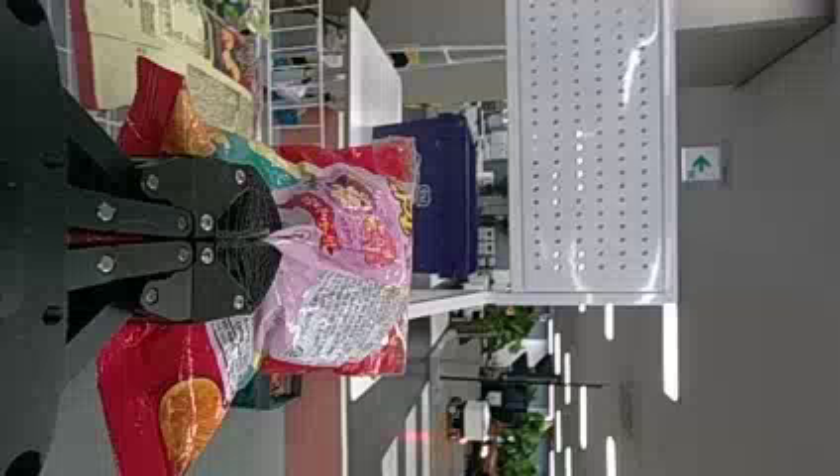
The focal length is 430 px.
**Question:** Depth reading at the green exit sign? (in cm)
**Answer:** 279.7 cm

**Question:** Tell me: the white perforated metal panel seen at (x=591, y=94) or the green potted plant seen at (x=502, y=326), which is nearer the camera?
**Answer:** the white perforated metal panel

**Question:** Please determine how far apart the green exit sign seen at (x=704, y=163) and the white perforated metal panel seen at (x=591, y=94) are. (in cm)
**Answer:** 281.8 cm

